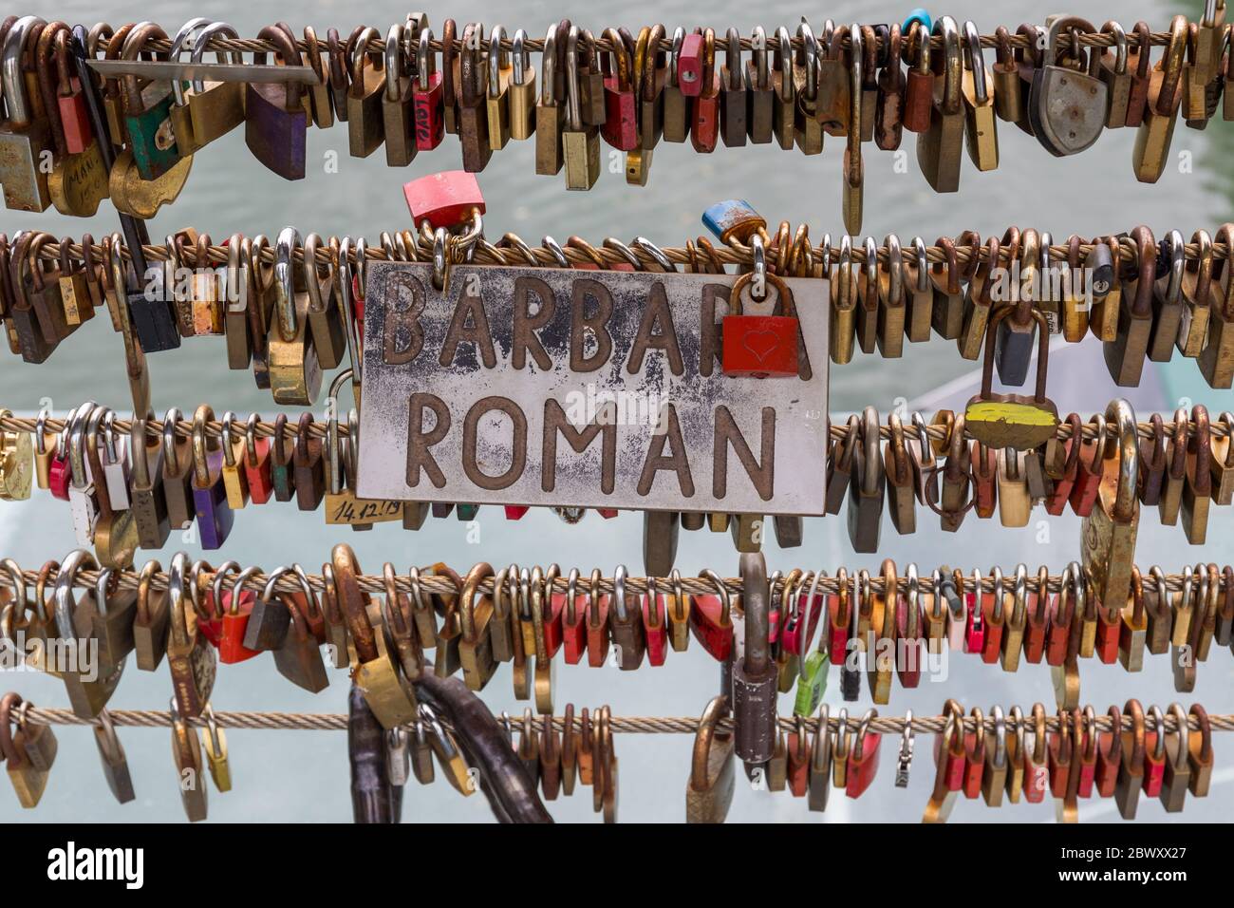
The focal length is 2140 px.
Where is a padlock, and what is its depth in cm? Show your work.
Location: (1113, 512)
Edge pixels: (1109, 605), (1123, 401)
Size in the image = sqrt((1123 - 1109)^2 + (605 - 401)^2) = 204 px
Actual size: about 11.1 cm
Depth = focal length * actual size / size in the image = 2140 * 11.1 / 204 = 116.4 cm
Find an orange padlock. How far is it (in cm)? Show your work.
Location: (760, 331)
Edge pixels: (753, 272), (760, 377)
Size in the image = sqrt((760 - 753)^2 + (377 - 272)^2) = 105 px
Actual size: about 5.3 cm
Depth = focal length * actual size / size in the image = 2140 * 5.3 / 105 = 108.0 cm
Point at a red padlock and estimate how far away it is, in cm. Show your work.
Location: (70, 101)
Edge pixels: (60, 31), (79, 153)
Size in the image = sqrt((79 - 60)^2 + (153 - 31)^2) = 123 px
Actual size: about 6.1 cm
Depth = focal length * actual size / size in the image = 2140 * 6.1 / 123 = 106.1 cm
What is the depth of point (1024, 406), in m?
1.111
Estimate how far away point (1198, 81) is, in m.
1.070
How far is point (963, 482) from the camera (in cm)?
116.6
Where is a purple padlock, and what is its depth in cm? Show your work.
Location: (276, 113)
Edge pixels: (272, 25), (283, 178)
Size in the image = sqrt((283 - 272)^2 + (178 - 25)^2) = 153 px
Actual size: about 7.8 cm
Depth = focal length * actual size / size in the image = 2140 * 7.8 / 153 = 109.1 cm
